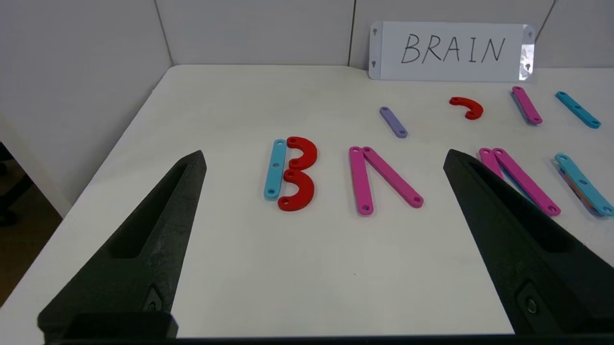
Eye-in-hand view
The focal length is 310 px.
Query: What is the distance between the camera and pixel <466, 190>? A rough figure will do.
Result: 10 centimeters.
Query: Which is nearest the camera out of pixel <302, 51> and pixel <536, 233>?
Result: Pixel <536, 233>.
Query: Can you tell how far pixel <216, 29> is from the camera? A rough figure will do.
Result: 64 centimeters.
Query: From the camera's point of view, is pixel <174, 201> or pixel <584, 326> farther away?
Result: Pixel <174, 201>.
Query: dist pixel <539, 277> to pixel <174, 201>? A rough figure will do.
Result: 10 centimeters.
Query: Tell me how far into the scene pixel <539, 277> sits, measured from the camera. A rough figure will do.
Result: 7 centimeters.
